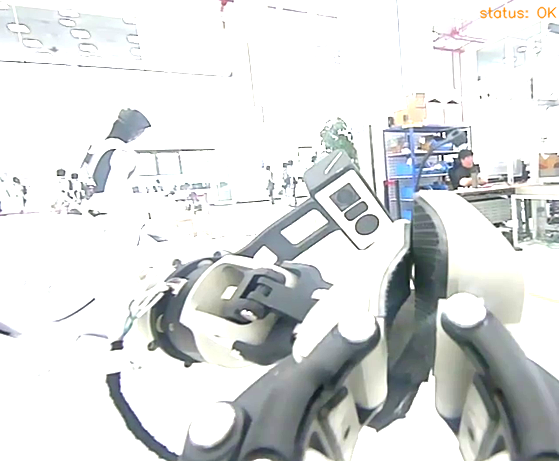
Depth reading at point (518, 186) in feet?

The z-distance from the camera to point (518, 186) is 12.0 feet.

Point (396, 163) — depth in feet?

The picture puts point (396, 163) at a depth of 15.5 feet.

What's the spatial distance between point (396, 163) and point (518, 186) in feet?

Straight-line distance, point (396, 163) to point (518, 186): 5.0 feet.

